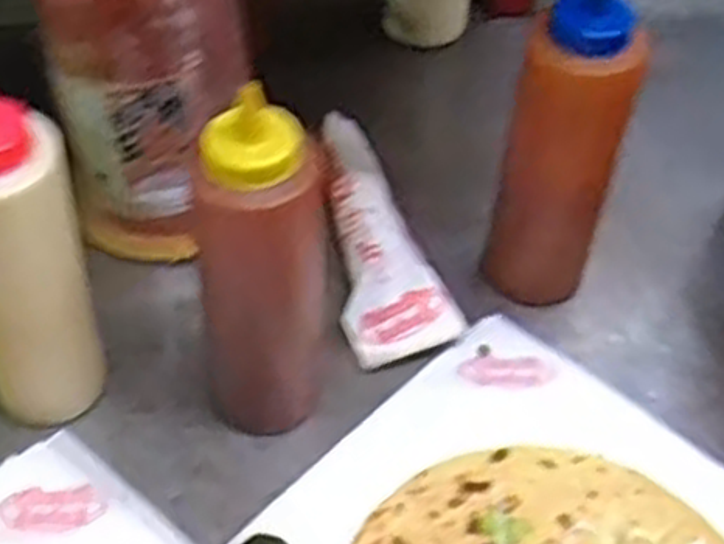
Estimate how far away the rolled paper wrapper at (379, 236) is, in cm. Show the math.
Edge pixels: (326, 114), (441, 345)
Real size ≈ 15.3 cm
Apparent size = √((441 − 326)² + (345 − 114)²) = 258 px
Focal length ≈ 1110 px
Depth = focal length × real size ÷ apparent size = 1110 × 15.3 ÷ 258 = 65.8 cm
